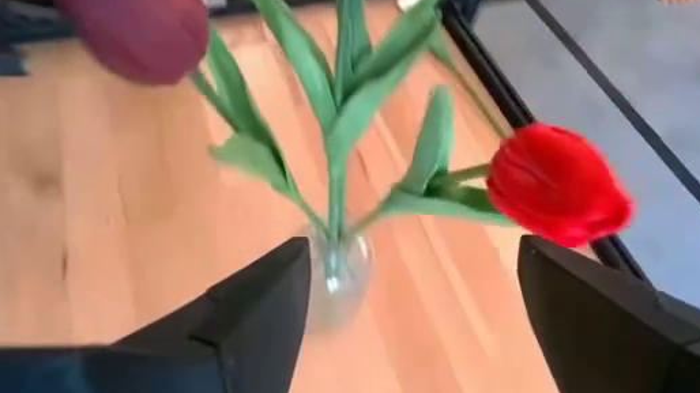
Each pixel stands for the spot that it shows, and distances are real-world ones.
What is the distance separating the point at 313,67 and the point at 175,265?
26.3 cm

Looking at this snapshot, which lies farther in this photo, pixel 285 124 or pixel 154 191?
pixel 285 124

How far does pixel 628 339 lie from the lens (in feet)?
0.221

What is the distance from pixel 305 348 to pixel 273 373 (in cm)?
31.0

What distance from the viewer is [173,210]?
428mm

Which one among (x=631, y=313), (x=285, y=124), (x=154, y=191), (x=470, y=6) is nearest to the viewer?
(x=631, y=313)

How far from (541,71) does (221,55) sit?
1.874 meters

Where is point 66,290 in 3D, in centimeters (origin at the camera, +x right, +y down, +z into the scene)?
(-23.7, 7.8, 38.1)

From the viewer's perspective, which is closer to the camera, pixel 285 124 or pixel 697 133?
pixel 285 124

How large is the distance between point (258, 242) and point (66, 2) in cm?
32.5

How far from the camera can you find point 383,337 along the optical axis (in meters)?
0.384

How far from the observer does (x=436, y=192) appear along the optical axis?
185mm

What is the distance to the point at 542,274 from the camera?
0.307 feet

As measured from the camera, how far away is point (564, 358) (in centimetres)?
8.6

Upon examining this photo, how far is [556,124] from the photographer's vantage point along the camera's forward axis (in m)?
1.650

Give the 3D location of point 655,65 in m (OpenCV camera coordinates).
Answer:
(1.347, -0.575, 1.883)

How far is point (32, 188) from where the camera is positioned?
0.425 meters

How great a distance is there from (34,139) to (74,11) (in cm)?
42.8

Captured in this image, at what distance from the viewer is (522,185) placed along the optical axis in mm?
133

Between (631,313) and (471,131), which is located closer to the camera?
(631,313)

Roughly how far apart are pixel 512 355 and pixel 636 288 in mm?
347

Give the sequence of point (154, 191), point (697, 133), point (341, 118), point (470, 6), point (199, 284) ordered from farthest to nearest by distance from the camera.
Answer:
point (697, 133) > point (470, 6) > point (154, 191) > point (199, 284) > point (341, 118)

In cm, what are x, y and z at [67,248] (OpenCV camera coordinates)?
(-24.7, 4.5, 39.9)
